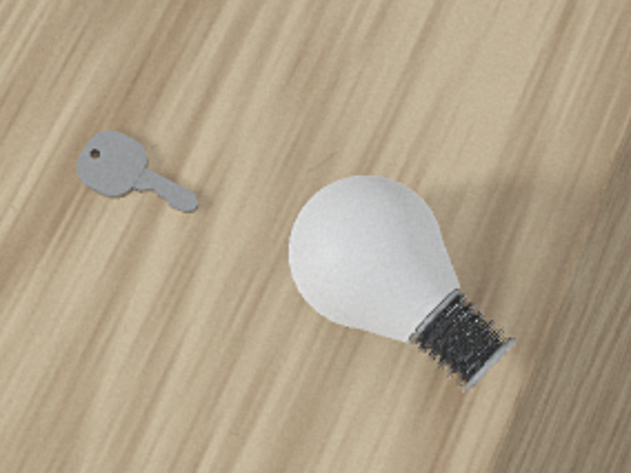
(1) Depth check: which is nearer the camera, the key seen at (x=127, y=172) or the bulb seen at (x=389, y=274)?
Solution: The bulb.
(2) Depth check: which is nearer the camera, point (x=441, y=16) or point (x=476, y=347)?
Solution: Point (x=476, y=347).
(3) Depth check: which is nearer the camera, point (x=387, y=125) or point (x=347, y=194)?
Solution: Point (x=347, y=194).
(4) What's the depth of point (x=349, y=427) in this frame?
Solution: 38.9 centimeters.
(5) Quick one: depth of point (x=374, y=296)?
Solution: 36.1 centimeters.
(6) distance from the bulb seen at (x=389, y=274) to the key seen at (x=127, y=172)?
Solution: 11.5 centimeters.
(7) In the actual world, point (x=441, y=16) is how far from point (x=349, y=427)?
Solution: 16.6 centimeters.
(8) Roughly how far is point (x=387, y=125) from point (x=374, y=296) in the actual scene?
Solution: 9.1 centimeters.
